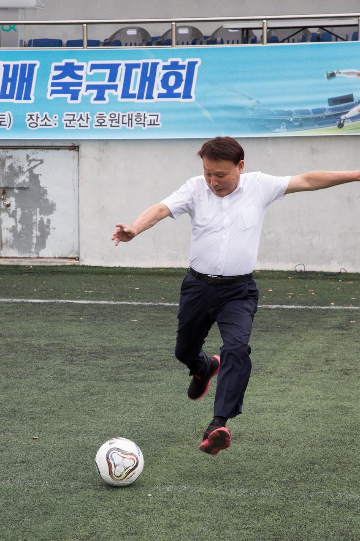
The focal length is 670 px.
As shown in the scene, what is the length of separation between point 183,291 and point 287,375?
217cm

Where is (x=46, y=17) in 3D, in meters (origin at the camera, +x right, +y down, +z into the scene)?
(-3.69, -6.95, 18.55)

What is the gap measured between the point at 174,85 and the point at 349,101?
10.9ft

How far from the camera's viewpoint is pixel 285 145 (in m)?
12.9

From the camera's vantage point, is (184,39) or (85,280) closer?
(85,280)

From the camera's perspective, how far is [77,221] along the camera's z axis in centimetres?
1374

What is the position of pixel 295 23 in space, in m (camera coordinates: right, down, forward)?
(2.33, -4.99, 13.60)

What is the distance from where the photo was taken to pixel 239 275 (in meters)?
4.30

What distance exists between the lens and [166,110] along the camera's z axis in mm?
13086

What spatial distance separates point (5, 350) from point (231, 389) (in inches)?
145

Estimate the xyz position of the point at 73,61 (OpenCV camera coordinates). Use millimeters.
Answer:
(-2095, -4102, 13203)

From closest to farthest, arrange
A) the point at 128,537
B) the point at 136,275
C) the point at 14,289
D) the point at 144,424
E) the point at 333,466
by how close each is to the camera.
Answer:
the point at 128,537 < the point at 333,466 < the point at 144,424 < the point at 14,289 < the point at 136,275

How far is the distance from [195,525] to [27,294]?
25.2ft

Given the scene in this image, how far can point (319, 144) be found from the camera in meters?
12.8

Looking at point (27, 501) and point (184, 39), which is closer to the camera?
point (27, 501)

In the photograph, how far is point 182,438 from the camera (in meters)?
4.57

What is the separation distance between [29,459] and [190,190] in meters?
1.97

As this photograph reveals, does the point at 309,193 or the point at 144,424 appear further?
the point at 309,193

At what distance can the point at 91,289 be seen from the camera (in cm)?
1117

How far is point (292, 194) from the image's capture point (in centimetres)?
1298

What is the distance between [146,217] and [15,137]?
9.98 metres

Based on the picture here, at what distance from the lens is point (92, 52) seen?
13.2 meters

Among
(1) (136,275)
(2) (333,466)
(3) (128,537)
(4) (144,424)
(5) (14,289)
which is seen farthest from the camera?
(1) (136,275)
